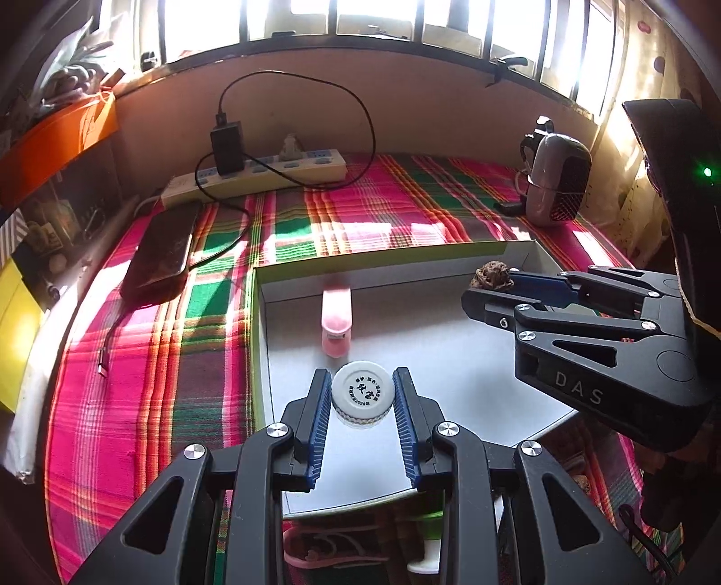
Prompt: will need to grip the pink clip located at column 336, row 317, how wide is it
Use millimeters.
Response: 17

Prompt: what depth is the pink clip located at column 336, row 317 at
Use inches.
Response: 6.3

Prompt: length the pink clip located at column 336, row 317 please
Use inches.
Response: 1.7

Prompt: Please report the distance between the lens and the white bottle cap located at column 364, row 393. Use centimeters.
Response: 10.9

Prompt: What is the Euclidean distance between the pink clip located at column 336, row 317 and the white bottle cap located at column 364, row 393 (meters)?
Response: 0.060

